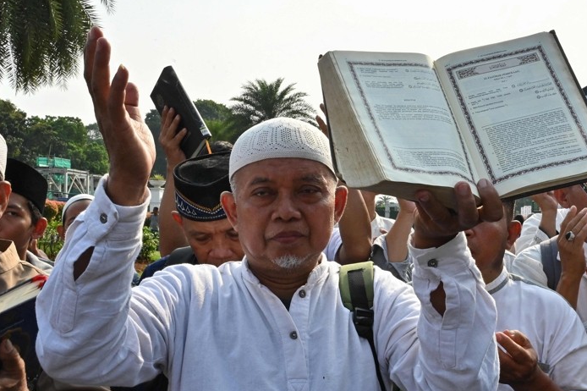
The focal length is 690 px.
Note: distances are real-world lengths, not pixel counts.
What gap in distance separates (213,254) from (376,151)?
6.40 feet

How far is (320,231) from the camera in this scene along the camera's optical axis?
2382 mm

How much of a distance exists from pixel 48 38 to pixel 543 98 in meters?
13.9

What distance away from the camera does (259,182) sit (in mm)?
2386

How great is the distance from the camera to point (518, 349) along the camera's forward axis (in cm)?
257

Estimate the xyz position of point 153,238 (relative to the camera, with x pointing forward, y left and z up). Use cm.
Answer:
(1741, 350, -108)

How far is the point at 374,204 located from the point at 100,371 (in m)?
3.32

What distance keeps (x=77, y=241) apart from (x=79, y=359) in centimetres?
34

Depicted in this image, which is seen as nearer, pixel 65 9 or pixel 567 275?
pixel 567 275

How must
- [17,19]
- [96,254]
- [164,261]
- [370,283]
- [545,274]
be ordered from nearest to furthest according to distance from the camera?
1. [96,254]
2. [370,283]
3. [164,261]
4. [545,274]
5. [17,19]

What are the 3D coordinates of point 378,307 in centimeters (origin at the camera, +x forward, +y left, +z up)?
(237, -29, -39)

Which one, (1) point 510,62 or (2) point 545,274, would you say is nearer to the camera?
(1) point 510,62

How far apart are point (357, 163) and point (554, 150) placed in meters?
0.53

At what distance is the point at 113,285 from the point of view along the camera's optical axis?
193 cm

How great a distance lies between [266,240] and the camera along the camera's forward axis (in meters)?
2.35

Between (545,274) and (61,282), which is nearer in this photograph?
(61,282)

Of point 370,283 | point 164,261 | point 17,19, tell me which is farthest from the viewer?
point 17,19

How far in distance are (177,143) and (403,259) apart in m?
2.04

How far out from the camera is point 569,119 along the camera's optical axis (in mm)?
1890

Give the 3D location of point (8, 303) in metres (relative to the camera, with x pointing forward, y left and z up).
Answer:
(2.26, 0.92, -0.35)

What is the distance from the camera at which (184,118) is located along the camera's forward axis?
394 centimetres

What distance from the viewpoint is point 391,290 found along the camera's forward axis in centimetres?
241

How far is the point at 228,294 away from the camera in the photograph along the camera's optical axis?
2.40 metres
